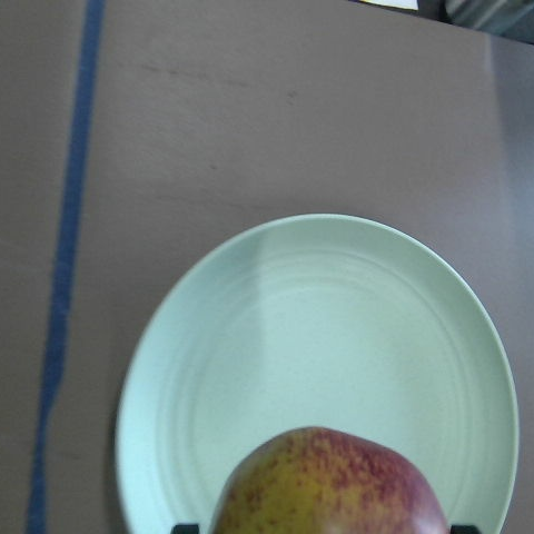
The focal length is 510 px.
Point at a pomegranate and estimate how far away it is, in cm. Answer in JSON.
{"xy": [326, 484], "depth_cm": 14.2}
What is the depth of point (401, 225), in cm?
34.2
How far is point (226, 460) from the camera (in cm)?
27.1
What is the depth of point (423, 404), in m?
0.314
